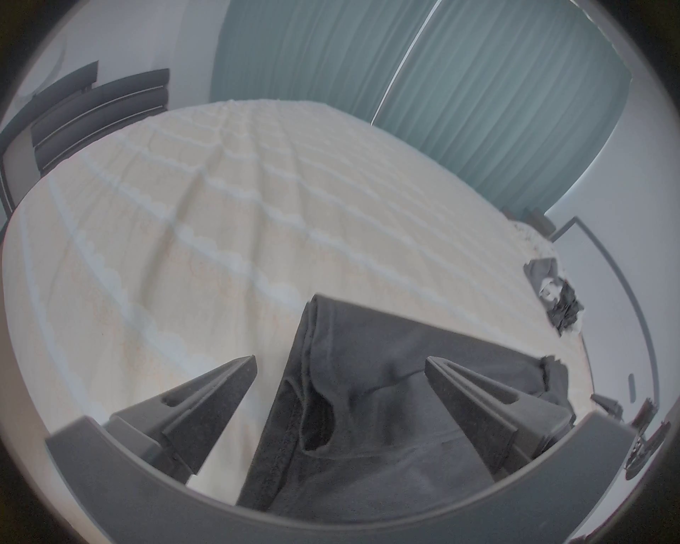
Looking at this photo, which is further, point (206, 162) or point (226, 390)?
point (206, 162)

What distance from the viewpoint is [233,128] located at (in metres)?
0.27

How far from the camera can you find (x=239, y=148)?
233mm

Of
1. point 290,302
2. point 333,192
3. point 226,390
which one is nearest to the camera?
point 226,390

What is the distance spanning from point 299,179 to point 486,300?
1.103 ft

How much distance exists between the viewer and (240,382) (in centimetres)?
7.5

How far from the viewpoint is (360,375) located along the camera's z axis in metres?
0.10

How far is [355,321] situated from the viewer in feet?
0.41

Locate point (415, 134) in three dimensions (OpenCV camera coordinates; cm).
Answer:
(56.7, -103.2, 111.3)

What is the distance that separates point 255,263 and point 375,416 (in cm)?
13.7

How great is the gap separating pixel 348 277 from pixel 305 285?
0.04 meters

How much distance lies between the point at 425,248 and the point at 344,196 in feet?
0.46

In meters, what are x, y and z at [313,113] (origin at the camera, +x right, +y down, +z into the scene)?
(-0.103, -0.626, 0.582)

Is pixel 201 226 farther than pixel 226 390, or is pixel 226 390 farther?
pixel 201 226

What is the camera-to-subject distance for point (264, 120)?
357 mm

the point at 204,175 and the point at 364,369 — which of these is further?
the point at 204,175

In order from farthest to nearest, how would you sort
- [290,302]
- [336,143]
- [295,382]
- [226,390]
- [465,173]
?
[465,173] > [336,143] > [290,302] > [295,382] > [226,390]

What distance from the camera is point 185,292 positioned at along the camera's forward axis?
10.5cm

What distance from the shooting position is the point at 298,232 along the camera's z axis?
17.6cm

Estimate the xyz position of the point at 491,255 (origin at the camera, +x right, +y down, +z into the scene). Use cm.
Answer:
(37.2, -4.1, 37.1)

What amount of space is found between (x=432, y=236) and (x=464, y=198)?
1.824ft

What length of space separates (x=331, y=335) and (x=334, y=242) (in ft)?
0.34

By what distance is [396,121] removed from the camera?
3.568 ft
